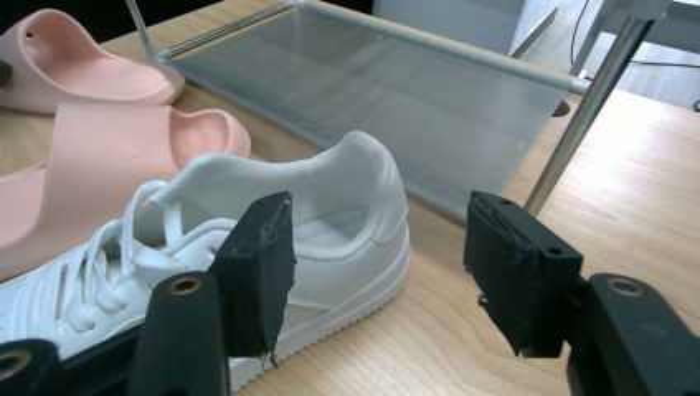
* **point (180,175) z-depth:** 18cm
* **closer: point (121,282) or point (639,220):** point (121,282)
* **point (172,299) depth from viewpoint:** 6cm
